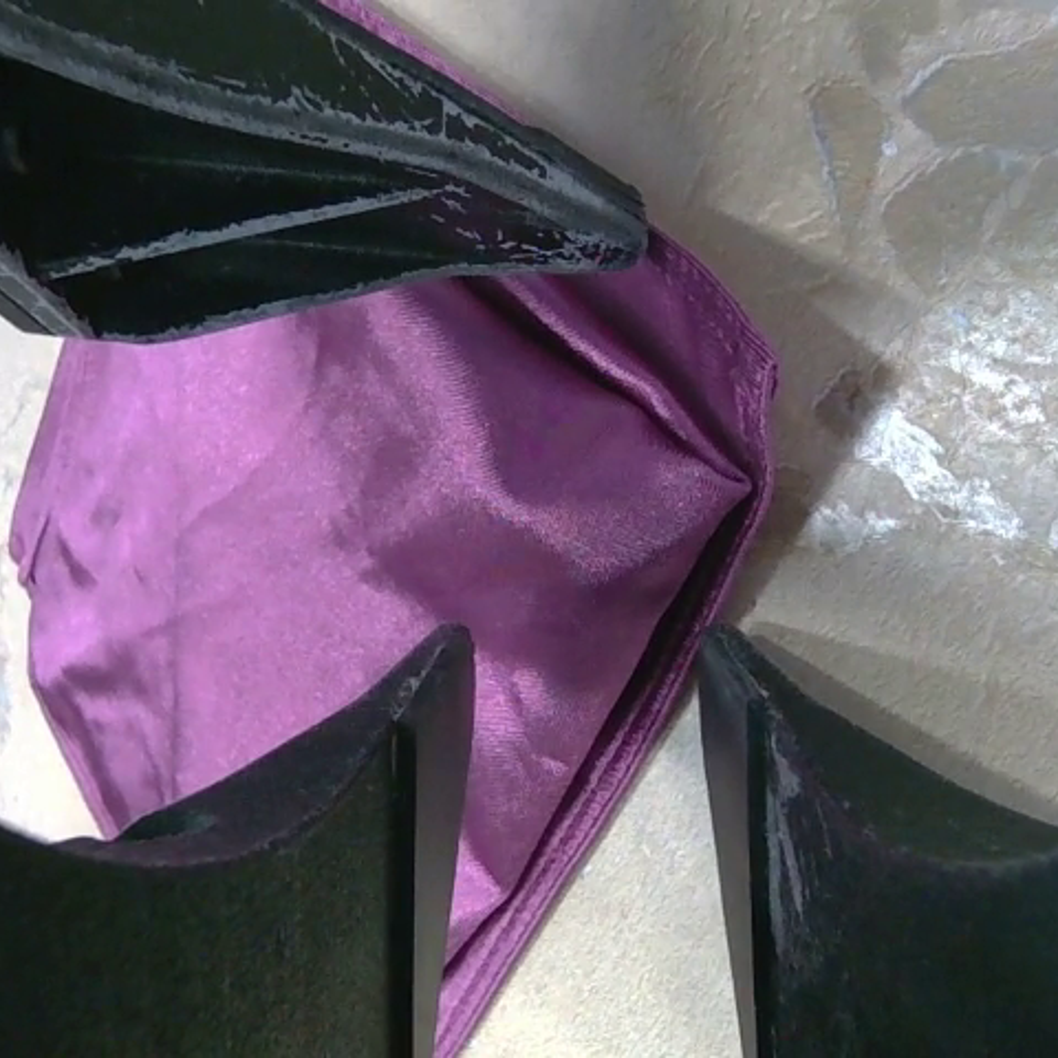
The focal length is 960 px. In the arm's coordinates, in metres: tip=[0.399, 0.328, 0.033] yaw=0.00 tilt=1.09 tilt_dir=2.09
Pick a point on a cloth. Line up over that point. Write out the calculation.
Cloth: at (404, 461)
Spot straight below the gripper: (631, 636)
Error right in the picture ≈ -0.053 m
Error up in the picture ≈ 0.031 m
Picture right, in the arm's axes = (cos(yaw), sin(yaw)) = (cos(0.00), sin(0.00)) = (1.000, 0.000)
Picture up, in the arm's axes = (-sin(yaw), cos(yaw)) = (0.000, 1.000)
Move = error right × picture right + error up × picture up = -0.053 × (1.000, 0.000) + 0.031 × (0.000, 1.000) = (-0.053, 0.031) m
Target = tip + move = (0.399, 0.328) + (-0.053, 0.031) = (0.346, 0.359) m
Distance to move = √((-0.053)² + 0.031²) = 0.061 m
Lined up before the move (within 0.02 m)? 0.061 ≥ 0.02, so no
